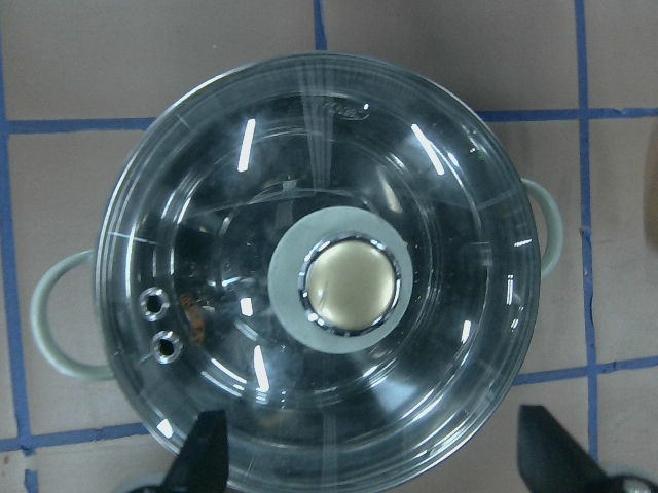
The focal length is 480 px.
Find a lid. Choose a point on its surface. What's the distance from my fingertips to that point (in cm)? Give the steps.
Where the fingertips would meet: at (368, 418), depth ≈ 16.0 cm
Lid: at (319, 261), depth ≈ 19.9 cm
Ahead = object depth - fingertip depth = 19.9 - 16.0 = 3.9 cm
Right of the fingertips ≈ -1.8 cm
Down from the fingertips ≈ -5.2 cm
Straight-line distance = √(ahead² + right² + down²) = √(3.9² + (-1.8)² + (-5.2)²) = 6.7 cm
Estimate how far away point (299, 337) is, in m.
0.22
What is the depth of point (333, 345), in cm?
22.0
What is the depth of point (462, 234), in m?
0.30
